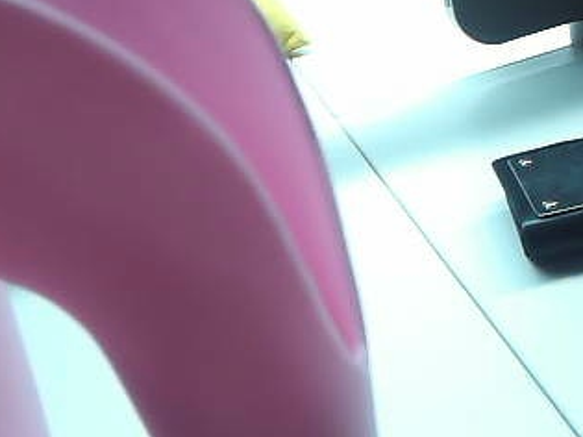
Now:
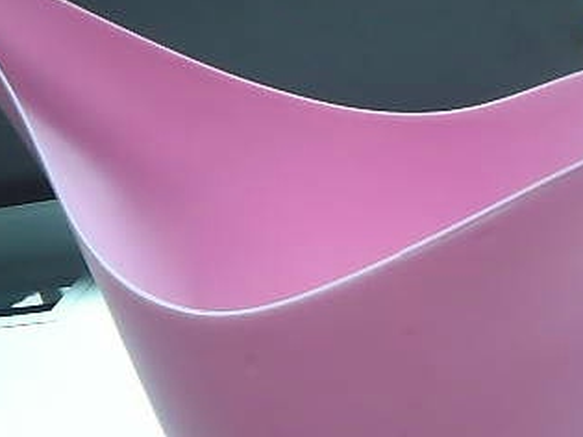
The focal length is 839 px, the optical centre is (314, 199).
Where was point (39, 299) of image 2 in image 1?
out of view
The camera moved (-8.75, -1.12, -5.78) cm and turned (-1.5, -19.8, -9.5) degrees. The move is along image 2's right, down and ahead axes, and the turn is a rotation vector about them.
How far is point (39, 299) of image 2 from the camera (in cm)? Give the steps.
In image 1: out of view, so can't triangulate
Estimated depth ≈ 64.8 cm
